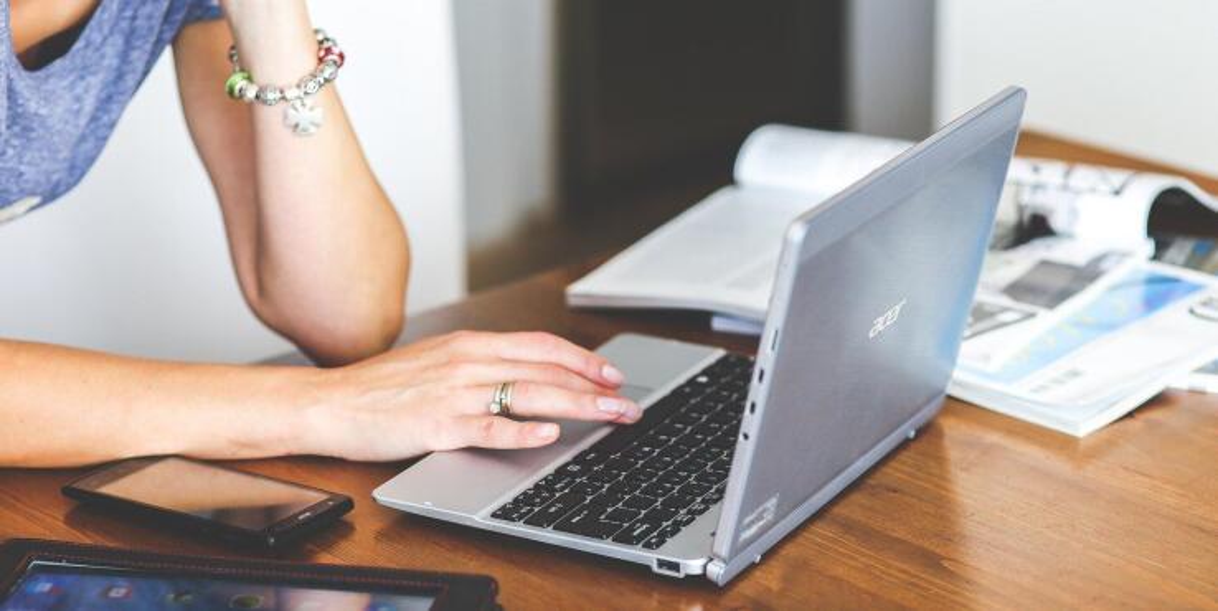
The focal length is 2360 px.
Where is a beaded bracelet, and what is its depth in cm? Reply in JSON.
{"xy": [294, 93], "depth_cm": 129.3}
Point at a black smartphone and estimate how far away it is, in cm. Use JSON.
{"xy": [212, 499], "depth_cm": 107.8}
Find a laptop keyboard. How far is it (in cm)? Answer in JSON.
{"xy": [646, 468], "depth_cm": 108.9}
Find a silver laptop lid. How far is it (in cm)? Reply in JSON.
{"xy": [863, 326], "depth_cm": 101.8}
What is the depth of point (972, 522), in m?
1.06
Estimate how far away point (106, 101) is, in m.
1.35
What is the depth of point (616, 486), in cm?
107.0
